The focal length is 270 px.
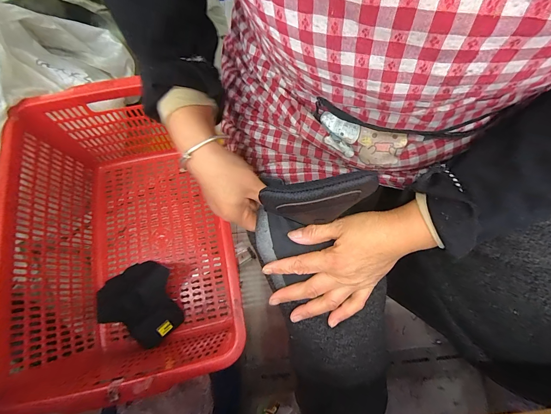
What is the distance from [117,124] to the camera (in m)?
0.654

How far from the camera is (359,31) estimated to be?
15.2 cm

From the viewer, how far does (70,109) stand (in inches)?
23.13

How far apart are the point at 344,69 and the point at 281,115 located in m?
0.155

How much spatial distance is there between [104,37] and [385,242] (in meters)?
0.919

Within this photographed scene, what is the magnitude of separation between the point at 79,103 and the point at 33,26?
0.260m

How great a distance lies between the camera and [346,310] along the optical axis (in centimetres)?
30.9

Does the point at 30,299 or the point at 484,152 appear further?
the point at 30,299

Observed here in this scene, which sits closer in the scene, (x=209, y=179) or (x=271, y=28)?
(x=271, y=28)

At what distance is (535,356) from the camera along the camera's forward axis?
0.310 m

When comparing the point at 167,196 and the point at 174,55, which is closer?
the point at 174,55

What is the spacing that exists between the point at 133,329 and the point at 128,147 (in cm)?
46.8

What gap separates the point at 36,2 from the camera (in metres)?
0.619

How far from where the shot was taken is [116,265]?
681mm

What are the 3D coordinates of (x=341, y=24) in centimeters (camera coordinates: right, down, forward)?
(3.8, -10.4, 15.2)

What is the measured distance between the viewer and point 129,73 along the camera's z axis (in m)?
0.806

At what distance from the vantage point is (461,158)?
0.264m

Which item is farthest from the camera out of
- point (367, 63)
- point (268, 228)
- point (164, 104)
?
point (268, 228)

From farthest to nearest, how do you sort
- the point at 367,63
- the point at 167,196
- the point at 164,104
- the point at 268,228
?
the point at 167,196
the point at 268,228
the point at 164,104
the point at 367,63

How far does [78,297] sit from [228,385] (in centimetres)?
40.5

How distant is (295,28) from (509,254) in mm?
351

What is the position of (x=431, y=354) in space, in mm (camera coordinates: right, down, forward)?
(500, 469, 851)

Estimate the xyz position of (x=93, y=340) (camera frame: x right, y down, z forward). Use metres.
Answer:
(-0.422, 0.310, 0.619)
